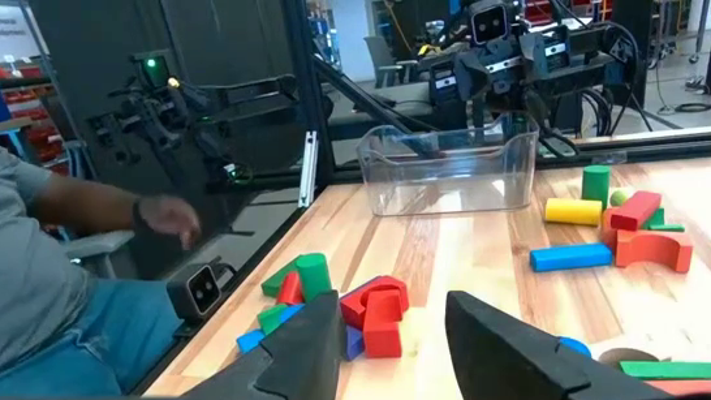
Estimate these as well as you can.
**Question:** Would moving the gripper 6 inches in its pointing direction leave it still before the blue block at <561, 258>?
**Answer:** yes

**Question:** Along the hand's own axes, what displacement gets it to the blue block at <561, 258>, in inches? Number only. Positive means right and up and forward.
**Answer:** 7.8, -4.6, 12.0

